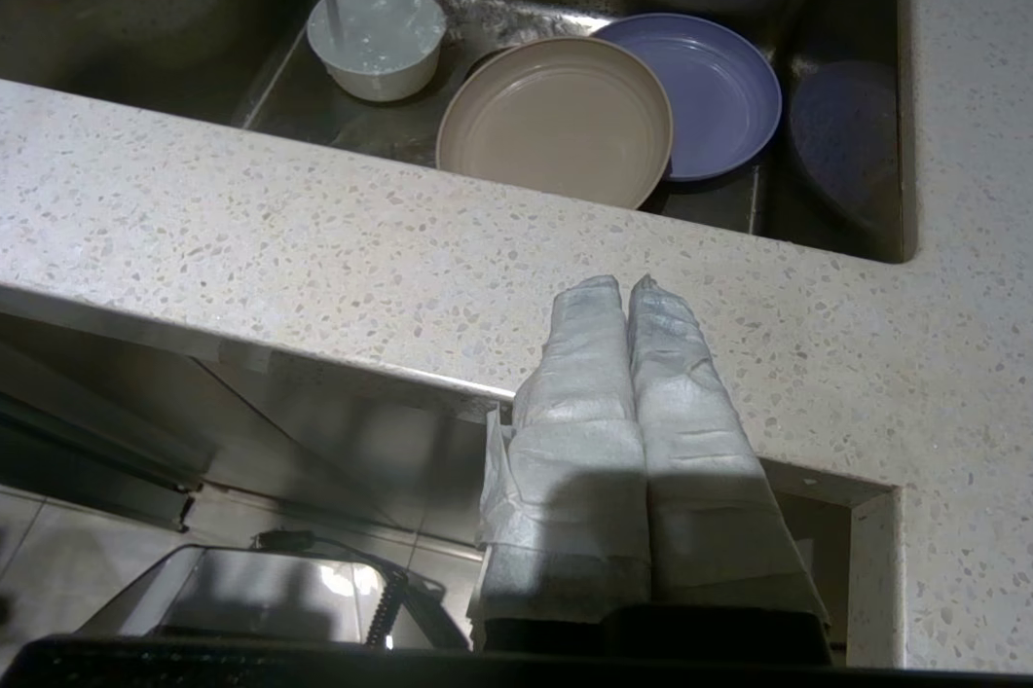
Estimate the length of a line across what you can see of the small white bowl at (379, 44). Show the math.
True size ~ 11.1 cm
Endpoints: (310, 44), (440, 44)
Size in pixels = 440 - 310 = 130 px
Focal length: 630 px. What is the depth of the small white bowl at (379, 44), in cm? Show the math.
Depth = focal length * true size / size in pixels = 630 * 11.1 / 130 = 53.8 cm
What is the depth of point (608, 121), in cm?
50.8
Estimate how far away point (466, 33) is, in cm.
60.6
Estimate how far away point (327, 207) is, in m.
0.26
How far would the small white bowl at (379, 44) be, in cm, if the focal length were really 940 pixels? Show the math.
Depth = focal length * true size / size in pixels = 940 * 11.1 / 130 = 80.3 cm
